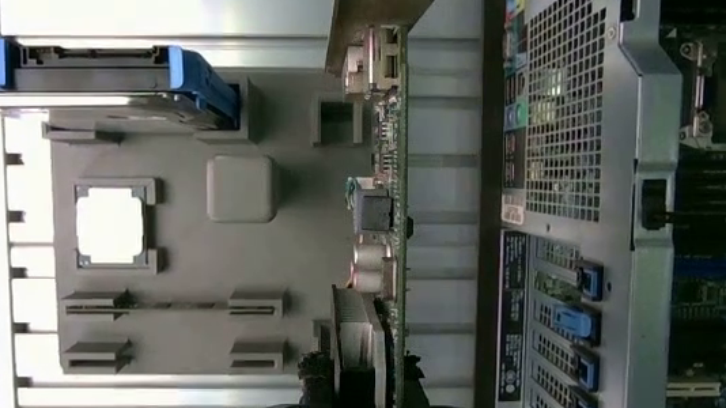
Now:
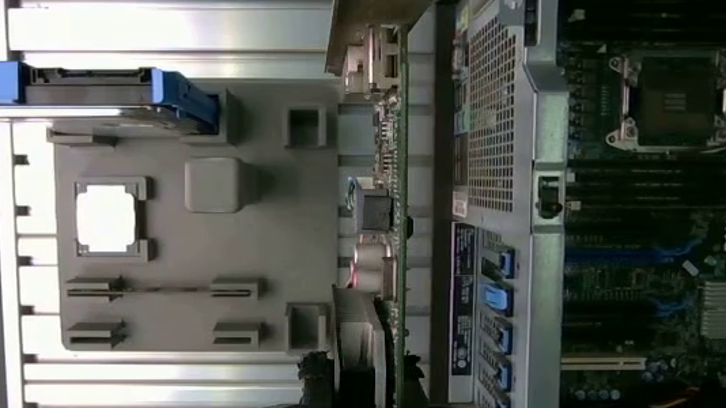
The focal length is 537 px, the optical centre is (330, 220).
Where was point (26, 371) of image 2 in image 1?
[20, 396]
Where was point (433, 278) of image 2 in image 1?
[478, 292]
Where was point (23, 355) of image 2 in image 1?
[17, 378]
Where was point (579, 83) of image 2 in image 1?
hidden
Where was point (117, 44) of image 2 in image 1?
[122, 28]
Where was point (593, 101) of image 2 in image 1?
hidden
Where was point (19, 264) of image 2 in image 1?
[12, 276]
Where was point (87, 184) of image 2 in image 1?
[89, 186]
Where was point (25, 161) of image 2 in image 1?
[18, 160]
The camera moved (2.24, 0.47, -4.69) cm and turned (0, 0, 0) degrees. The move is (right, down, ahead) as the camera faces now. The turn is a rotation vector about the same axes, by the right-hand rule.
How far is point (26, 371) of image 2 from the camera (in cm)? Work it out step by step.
In image 1: (20, 396)
Lens distortion: small
With the camera's turn undone = (20, 396) rotated by (0, 0, 0) degrees = (20, 396)
Parallax in y = 396 - 371 = 25 px
Pixels from centre = 396 - 220 = 176 px
Depth = (focal length × move down - pixels from centre × move ahead) / parallax = (537 × 0.47 - 176 × (-4.69)) / 25 = (252.39 - (-825.44)) / 25 = 1077.83 / 25 = 43.1 cm
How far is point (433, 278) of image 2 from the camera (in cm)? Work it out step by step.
In image 1: (478, 292)
Lens distortion: small
With the camera's turn undone = (478, 292) rotated by (0, 0, 0) degrees = (478, 292)
Parallax in x = 478 - 433 = 45 px
Pixels from centre = 478 - 330 = 148 px
Depth = (focal length × move right - pixels from centre × move ahead) / parallax = (537 × 2.24 - 148 × (-4.69)) / 45 = (1202.88 - (-694.12)) / 45 = 1897 / 45 = 42.2 cm
